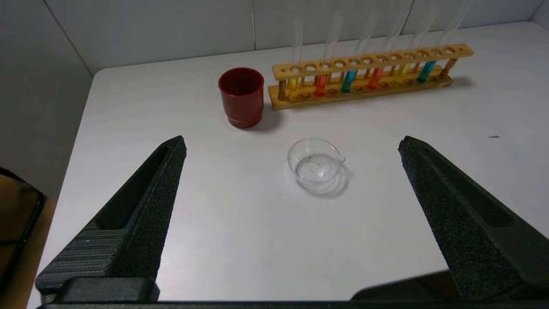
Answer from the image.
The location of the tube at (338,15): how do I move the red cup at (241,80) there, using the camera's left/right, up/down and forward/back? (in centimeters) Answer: Right: 21.3 cm, then up: 18.3 cm, then forward: 11.5 cm.
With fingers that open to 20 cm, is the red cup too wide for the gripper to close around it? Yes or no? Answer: No.
